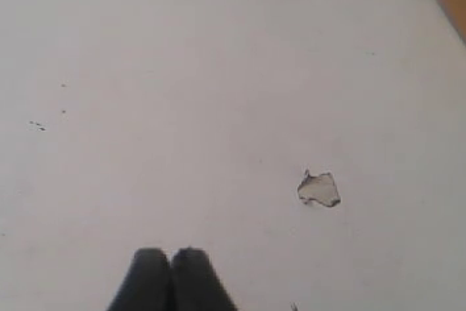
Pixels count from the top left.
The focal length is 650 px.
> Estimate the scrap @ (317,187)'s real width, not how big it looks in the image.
About 1.9 centimetres.
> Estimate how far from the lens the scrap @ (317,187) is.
About 31.6 centimetres.
